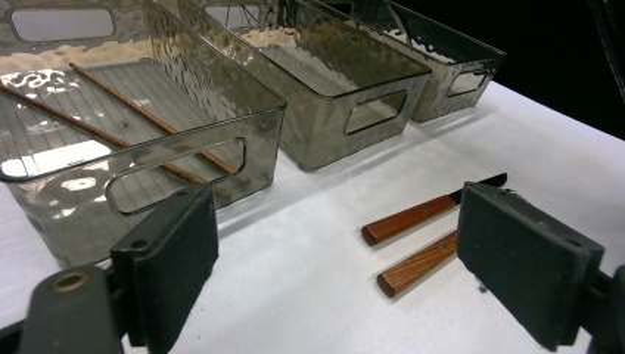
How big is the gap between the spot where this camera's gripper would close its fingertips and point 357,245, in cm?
13.2

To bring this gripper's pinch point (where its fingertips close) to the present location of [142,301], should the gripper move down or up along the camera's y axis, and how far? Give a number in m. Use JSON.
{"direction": "down", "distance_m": 0.018}

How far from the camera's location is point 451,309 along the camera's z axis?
209 millimetres

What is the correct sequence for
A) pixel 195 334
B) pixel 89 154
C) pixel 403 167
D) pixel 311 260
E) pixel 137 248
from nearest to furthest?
pixel 137 248 < pixel 195 334 < pixel 311 260 < pixel 89 154 < pixel 403 167

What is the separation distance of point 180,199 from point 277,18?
45.3cm

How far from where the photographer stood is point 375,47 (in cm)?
36.4

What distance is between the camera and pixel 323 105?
0.239m

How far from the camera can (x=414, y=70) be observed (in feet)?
1.081

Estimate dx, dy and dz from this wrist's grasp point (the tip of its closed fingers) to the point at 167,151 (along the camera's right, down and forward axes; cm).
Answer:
(-8.8, -2.0, 5.9)

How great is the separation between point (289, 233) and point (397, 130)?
0.184 m

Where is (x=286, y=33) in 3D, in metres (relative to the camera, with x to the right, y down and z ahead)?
(-0.037, -0.218, 0.484)

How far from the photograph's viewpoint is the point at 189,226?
0.078 metres

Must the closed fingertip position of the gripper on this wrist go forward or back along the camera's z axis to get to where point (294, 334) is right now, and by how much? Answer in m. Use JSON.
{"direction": "forward", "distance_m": 0.067}

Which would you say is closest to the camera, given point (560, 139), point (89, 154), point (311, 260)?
point (311, 260)

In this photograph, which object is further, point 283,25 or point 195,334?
point 283,25

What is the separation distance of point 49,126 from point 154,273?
287 mm

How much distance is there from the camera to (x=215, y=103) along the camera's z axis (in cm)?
29.5

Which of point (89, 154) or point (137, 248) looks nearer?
point (137, 248)

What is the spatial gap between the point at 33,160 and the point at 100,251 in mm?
116

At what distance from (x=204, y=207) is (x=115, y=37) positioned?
36.1cm

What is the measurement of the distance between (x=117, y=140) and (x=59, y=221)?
123 mm

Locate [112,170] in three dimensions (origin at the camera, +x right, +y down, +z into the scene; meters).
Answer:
(-0.098, -0.003, 0.157)

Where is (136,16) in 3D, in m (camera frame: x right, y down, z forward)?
(-0.194, -0.177, 0.351)

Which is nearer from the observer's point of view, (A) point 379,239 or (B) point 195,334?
(B) point 195,334

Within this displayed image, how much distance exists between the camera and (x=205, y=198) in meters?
0.089

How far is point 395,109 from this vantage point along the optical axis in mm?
355

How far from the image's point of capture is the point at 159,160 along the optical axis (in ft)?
0.564
